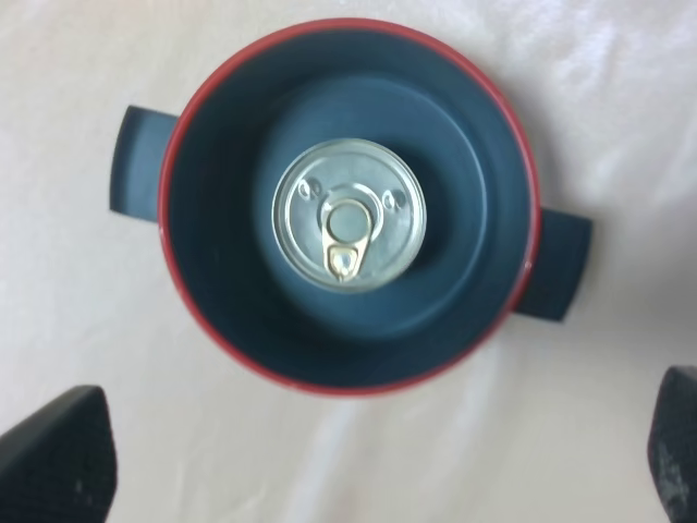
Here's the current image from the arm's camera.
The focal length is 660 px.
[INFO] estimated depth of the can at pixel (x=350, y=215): 294 mm.
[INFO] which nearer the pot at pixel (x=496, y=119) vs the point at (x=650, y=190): The pot at pixel (x=496, y=119).
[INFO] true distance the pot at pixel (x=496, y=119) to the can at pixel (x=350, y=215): 74 mm.
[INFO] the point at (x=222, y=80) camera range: 261 mm.
